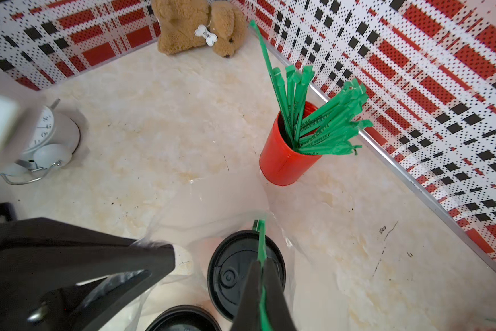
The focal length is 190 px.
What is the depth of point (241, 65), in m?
0.550
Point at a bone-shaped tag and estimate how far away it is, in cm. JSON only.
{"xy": [201, 32], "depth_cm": 47.9}
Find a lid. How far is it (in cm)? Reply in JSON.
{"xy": [235, 254], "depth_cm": 21.1}
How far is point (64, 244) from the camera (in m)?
0.106
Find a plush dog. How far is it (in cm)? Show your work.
Location: (182, 14)
Edge pixels: (160, 25), (246, 29)
Size in the image = sqrt((246 - 160)**2 + (29 - 25)**2) = 86 px
True size ~ 21.3 cm
Depth = focal length * true size / size in the image = 190 * 21.3 / 86 = 47.1 cm
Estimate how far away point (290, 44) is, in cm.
58.5
